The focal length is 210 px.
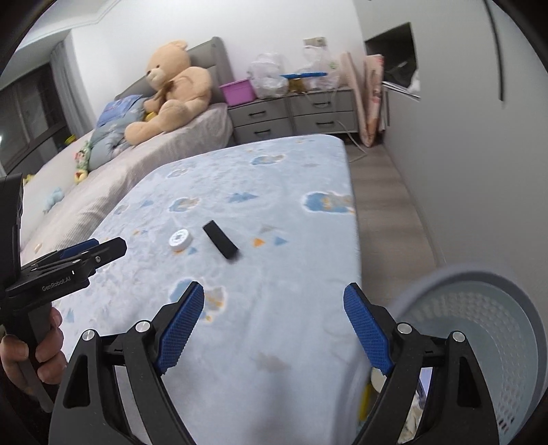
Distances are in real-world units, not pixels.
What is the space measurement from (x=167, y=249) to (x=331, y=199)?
0.28 meters

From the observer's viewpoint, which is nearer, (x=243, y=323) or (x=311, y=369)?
(x=311, y=369)

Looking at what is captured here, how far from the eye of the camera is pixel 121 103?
48.57 inches

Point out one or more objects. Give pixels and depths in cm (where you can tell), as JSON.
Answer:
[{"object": "container", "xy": [181, 239], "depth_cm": 30.7}, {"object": "case", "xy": [220, 240], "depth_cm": 26.6}, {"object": "pale blue perforated basket", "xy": [480, 342]}]

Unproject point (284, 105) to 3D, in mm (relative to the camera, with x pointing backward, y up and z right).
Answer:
(-1312, 880, 74)

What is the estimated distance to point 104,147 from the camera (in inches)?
46.77

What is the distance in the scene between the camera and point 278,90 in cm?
121.3

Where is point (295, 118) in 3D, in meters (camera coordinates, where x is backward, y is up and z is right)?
(-1.371, 0.805, 0.150)

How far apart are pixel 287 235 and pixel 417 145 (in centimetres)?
87.5

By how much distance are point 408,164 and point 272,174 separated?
2.914 ft

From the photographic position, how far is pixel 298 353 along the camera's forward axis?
0.16m

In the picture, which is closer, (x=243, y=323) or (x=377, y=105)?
(x=243, y=323)

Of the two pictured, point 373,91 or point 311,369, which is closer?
point 311,369

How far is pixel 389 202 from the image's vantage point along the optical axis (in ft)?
3.07

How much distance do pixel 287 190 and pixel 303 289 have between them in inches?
7.58

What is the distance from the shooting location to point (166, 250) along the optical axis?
0.32 m

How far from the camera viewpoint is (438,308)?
0.595ft

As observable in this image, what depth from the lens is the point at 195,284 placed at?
0.11 m
